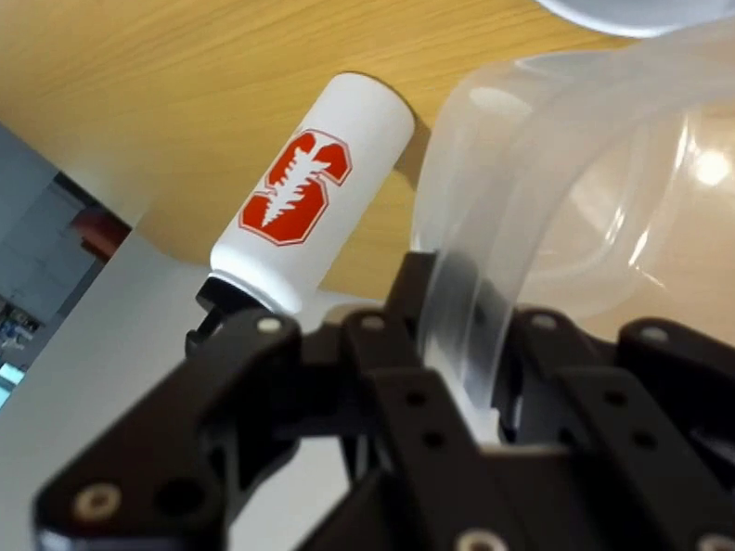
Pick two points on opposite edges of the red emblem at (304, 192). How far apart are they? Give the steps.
Physical size ≈ 5.8 cm
Edges: (269, 169), (326, 207)
Apparent size = sqrt((326 - 269)^2 + (207 - 169)^2) = 69 px
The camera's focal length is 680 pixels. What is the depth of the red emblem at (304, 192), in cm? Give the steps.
Distance from the camera = focal length * physical size / apparent size = 680 * 5.8 / 69 = 57.2 cm
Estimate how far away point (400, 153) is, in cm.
59.7
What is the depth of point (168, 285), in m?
1.40
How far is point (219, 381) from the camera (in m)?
0.11
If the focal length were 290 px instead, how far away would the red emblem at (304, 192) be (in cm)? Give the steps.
Distance from the camera = focal length * physical size / apparent size = 290 * 5.8 / 69 = 24.4 cm
